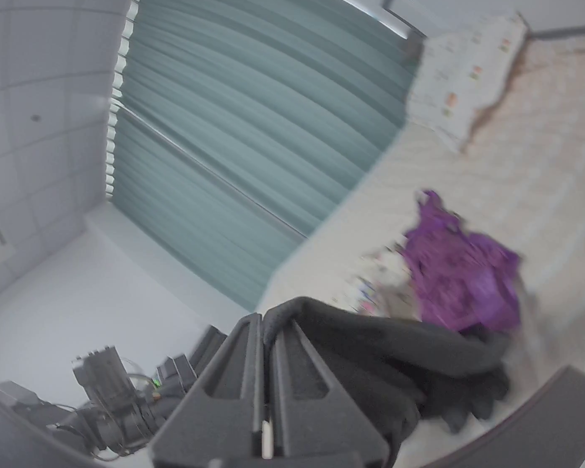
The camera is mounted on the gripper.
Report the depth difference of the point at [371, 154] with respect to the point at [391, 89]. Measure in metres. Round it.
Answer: 0.3 m
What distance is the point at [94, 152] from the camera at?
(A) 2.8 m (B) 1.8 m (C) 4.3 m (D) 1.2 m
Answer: B
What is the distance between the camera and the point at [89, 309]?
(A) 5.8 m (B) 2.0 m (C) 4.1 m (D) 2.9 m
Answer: B
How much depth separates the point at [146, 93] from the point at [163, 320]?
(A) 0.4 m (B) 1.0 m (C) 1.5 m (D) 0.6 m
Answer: B
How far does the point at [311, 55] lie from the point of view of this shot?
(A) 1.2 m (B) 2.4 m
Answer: A
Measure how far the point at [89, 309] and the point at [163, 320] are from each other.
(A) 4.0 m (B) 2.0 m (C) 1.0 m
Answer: C
